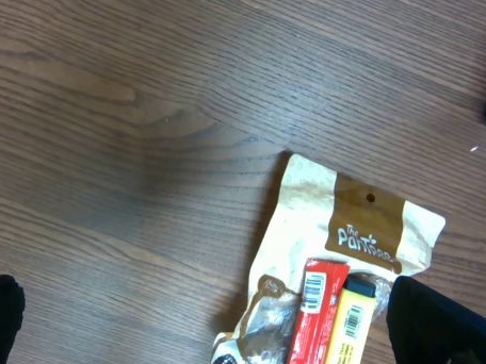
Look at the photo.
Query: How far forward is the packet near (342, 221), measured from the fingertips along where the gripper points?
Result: 150 millimetres
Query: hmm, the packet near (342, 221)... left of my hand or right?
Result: Right
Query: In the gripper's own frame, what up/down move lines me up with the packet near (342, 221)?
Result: 77 millimetres down
